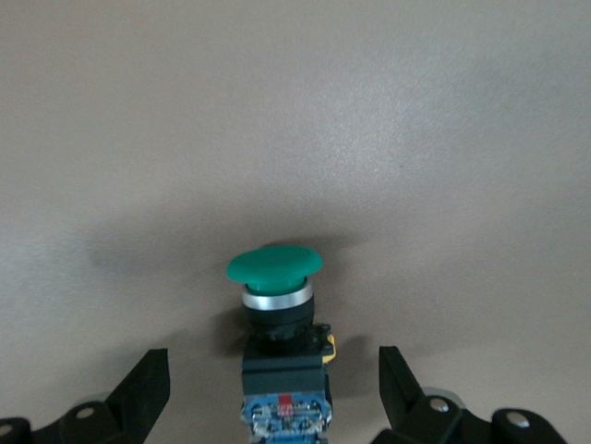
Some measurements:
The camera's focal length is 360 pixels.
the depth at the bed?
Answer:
Not in the image
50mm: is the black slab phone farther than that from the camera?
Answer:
Can't see any black slab phone
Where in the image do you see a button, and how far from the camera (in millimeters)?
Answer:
(277, 277), 137mm
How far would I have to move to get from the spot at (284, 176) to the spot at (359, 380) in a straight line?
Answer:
100mm
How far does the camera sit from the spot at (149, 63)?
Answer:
153mm
